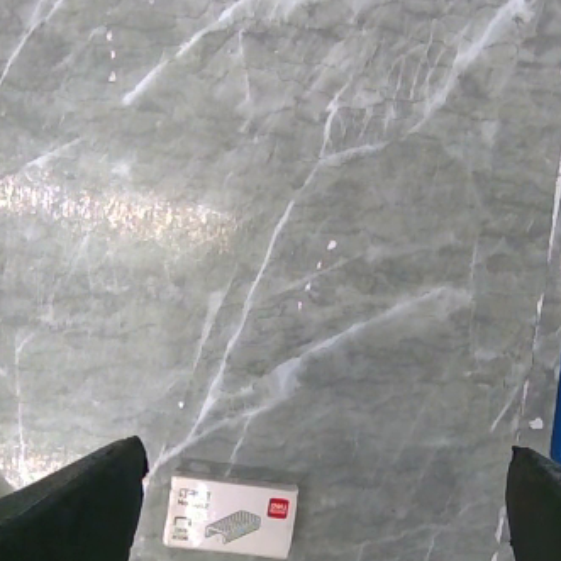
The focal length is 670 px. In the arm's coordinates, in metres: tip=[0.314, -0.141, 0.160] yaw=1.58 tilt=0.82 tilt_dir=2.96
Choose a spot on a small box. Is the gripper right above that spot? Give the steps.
Small box: at (214, 516)
Spot straight below the gripper: (273, 392)
Offset right in the image ≈ -0.026 m
Offset up in the image ≈ -0.052 m
Image right, in the arm's axes = (cos(yaw), sin(yaw)) = (cos(1.58), sin(1.58)) = (-0.009, 1.000)
Image up, in the arm's axes = (-sin(yaw), cos(yaw)) = (-1.000, -0.009)
Move = offset right * image right + offset up * image up = -0.026 * (-0.009, 1.000) + (-0.052) * (-1.000, -0.009) = (0.052, -0.026) m
Target = tip + move = (0.314, -0.141) + (0.052, -0.026) = (0.366, -0.167) m
Length of the move = sqrt(0.052^2 + (-0.026)^2) = 0.058 m
Lined up (within 0.02 m)? 0.058 >= 0.02, so no
